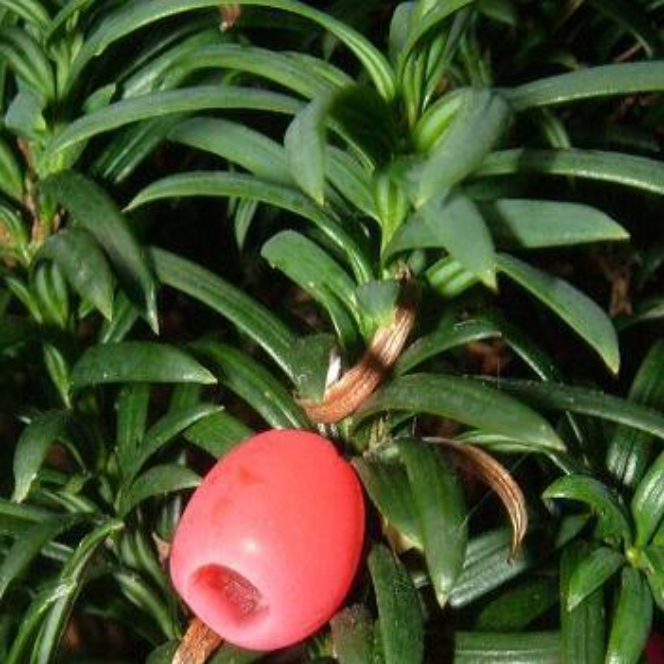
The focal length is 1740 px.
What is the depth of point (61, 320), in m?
0.117
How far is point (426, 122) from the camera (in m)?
0.097
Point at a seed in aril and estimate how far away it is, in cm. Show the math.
Location: (271, 540)
Edge pixels: (226, 638), (316, 434)
Size in pixels = √((316 − 226)² + (638 − 434)²) = 223 px
Physical size ≈ 1.2 cm
Distance from the camera = focal length × physical size ÷ size in pixels = 1740 × 1.2 ÷ 223 = 9.4 cm
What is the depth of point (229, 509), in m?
0.092
